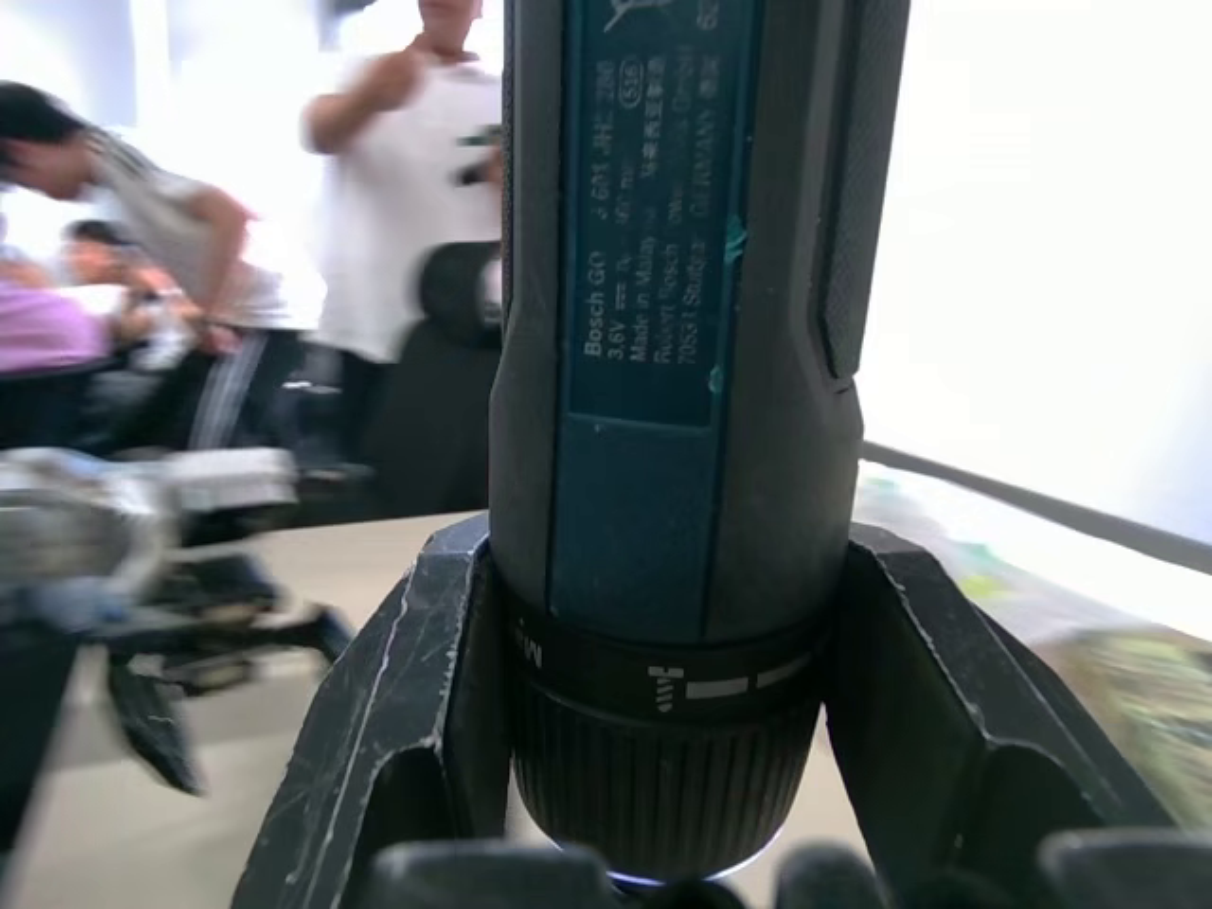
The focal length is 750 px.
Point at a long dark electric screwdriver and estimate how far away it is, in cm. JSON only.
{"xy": [695, 142], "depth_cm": 5.8}
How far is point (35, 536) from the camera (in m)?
0.313
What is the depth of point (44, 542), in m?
0.315
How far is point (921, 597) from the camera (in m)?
0.069
